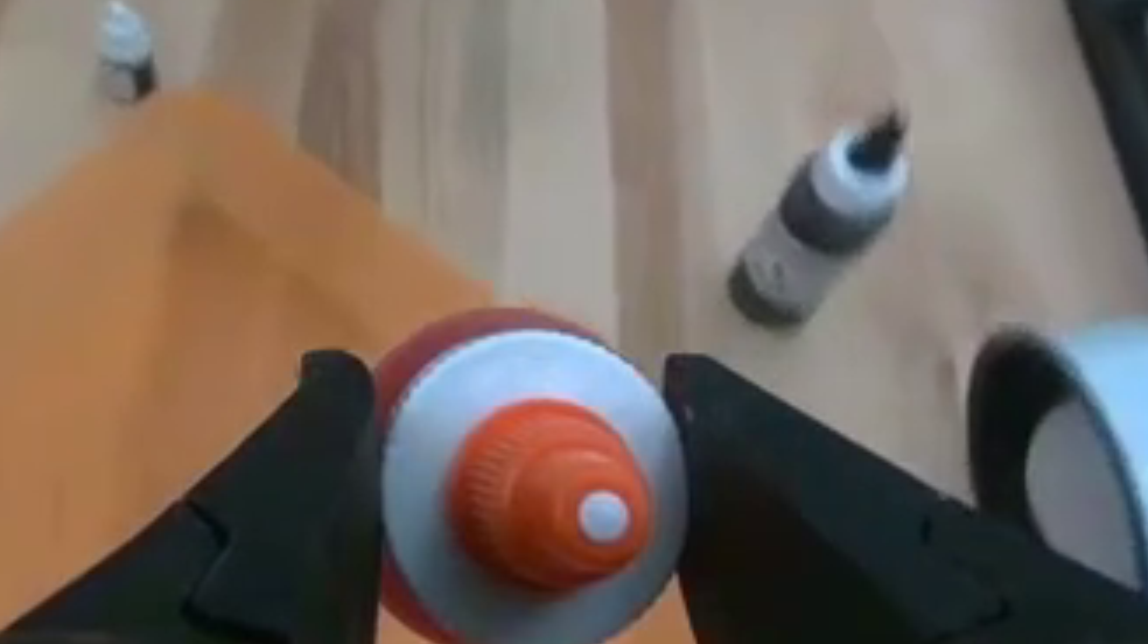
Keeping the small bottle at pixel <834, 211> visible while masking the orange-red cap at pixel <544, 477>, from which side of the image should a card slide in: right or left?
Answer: left
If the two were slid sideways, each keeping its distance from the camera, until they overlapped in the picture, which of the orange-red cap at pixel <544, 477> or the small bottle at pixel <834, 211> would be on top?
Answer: the orange-red cap
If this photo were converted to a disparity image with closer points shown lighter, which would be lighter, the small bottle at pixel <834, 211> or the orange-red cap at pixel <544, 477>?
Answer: the orange-red cap
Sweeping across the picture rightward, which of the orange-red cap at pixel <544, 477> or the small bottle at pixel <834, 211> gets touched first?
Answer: the orange-red cap
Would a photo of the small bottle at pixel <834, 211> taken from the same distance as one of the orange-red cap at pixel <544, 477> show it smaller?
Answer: no
